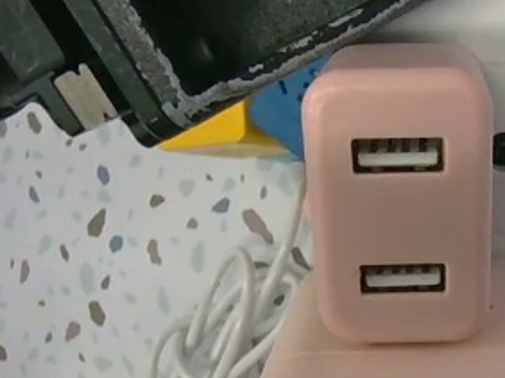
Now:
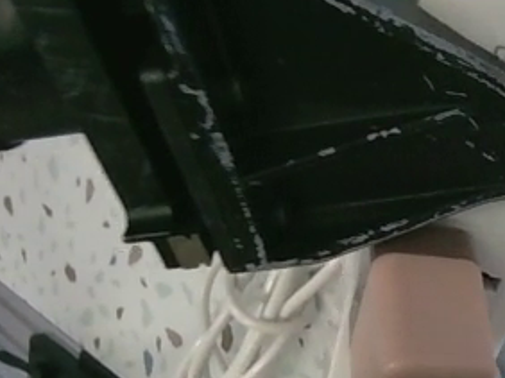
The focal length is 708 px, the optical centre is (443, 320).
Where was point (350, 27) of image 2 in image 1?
moved
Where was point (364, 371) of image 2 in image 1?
moved
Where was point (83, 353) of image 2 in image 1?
out of view
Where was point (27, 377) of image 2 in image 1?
out of view
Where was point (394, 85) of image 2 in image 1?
moved
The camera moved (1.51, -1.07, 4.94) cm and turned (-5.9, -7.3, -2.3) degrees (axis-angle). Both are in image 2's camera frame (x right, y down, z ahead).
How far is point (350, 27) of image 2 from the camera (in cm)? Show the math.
In image 1: it moved, so can't triangulate
Depth by eye: about 12.8 cm
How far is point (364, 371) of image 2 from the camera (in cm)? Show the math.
In image 1: it moved, so can't triangulate
Depth by eye: about 15.3 cm
